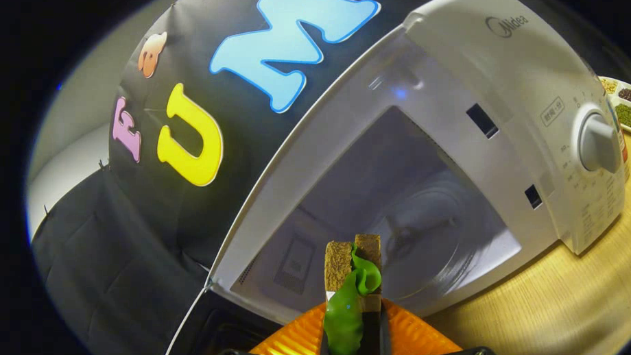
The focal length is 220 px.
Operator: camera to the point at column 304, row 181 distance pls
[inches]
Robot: 4.6 in
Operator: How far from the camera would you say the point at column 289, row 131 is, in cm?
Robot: 50.4 cm
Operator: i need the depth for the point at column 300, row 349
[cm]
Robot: 6.8 cm
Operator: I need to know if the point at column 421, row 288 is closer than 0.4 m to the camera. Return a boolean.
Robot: true
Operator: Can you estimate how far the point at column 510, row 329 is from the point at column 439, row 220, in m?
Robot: 0.174 m
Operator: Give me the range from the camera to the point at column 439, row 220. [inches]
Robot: 9.4 in
